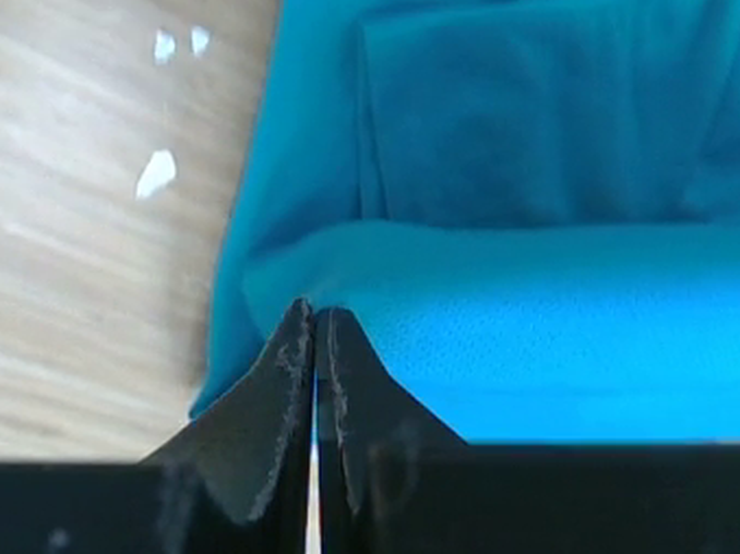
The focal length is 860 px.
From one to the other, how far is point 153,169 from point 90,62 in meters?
0.039

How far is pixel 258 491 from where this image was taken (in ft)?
0.241

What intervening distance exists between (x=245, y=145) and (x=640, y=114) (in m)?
0.137

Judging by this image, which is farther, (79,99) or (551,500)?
(79,99)

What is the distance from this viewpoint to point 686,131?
0.305 metres

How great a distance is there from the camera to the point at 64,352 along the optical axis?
29.2 cm

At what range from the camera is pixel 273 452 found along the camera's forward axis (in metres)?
0.086

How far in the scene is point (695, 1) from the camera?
0.280 metres

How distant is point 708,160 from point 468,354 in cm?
17.2

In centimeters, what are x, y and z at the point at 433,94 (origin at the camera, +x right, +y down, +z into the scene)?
(2.0, -5.8, 27.2)

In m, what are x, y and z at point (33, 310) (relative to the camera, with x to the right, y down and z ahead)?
(-0.111, 0.011, 0.280)

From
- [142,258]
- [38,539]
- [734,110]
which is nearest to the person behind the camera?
[38,539]

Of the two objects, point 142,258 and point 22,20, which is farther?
point 142,258

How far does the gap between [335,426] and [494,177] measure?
0.210 metres

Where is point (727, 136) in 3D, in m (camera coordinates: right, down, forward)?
(0.129, -0.051, 0.311)

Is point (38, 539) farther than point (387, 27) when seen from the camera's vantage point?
No

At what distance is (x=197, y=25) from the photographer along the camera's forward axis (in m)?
0.245

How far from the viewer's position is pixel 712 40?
11.32 inches

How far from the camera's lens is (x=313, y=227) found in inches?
11.08

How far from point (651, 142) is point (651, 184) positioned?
0.016 meters

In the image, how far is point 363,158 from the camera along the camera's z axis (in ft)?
0.908

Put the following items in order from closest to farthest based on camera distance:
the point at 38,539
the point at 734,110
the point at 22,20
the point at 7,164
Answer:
the point at 38,539 < the point at 22,20 < the point at 7,164 < the point at 734,110
